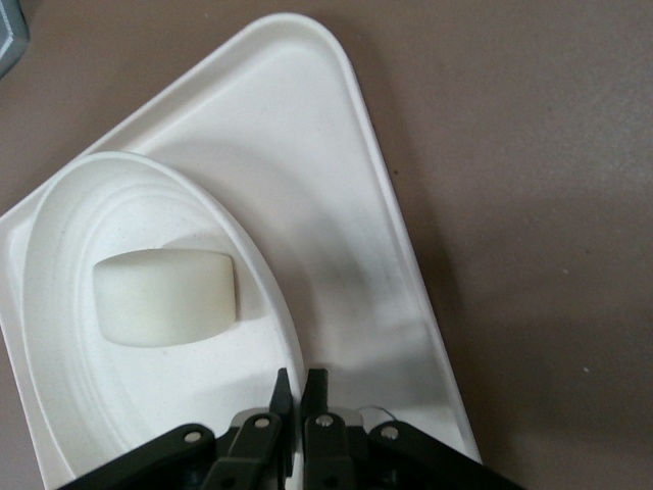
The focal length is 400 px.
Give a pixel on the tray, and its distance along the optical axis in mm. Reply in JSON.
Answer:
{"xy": [306, 153], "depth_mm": 161}

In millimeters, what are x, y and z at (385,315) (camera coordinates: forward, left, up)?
(153, -22, -27)

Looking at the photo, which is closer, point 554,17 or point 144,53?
point 554,17

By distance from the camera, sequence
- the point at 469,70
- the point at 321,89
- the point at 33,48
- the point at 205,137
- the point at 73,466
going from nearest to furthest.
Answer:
1. the point at 469,70
2. the point at 321,89
3. the point at 205,137
4. the point at 73,466
5. the point at 33,48

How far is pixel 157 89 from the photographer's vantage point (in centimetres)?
20.2

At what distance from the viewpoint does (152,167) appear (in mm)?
183

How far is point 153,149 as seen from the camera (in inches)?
8.02

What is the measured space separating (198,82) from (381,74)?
85 mm

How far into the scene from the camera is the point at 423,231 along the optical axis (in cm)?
14.4

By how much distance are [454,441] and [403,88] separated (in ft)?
0.43

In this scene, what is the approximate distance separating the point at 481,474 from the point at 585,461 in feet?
0.20

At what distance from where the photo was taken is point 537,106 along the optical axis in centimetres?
12.3

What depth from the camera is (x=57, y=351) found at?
23.5cm

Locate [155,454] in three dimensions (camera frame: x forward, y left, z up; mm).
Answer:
(101, 45, -54)

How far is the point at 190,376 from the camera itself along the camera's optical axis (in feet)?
0.68

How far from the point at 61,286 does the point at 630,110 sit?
0.28 m

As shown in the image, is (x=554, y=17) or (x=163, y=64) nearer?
(x=554, y=17)

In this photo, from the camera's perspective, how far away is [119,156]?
18.2 centimetres

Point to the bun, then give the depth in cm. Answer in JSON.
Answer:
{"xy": [164, 296], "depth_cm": 15.5}

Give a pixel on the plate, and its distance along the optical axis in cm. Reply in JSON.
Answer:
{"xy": [51, 337], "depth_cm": 23.4}
